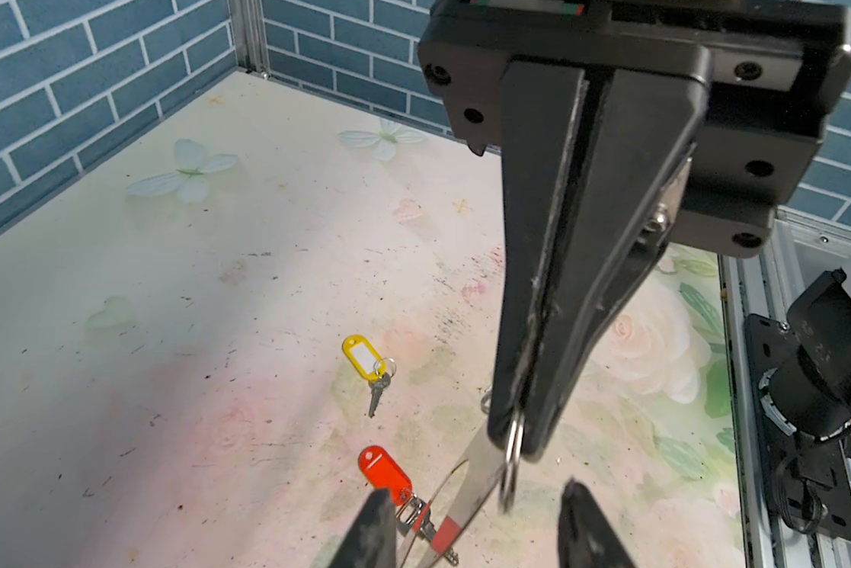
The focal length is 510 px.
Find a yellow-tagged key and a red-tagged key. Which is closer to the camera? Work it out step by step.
Yellow-tagged key: at (359, 350), depth ≈ 46.5 cm
Red-tagged key: at (384, 474), depth ≈ 39.2 cm
Compare the depths: 39.2 < 46.5
Closer to the camera: red-tagged key
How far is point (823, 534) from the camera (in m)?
0.41
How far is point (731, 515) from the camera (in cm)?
41.7
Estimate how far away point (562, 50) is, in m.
0.11
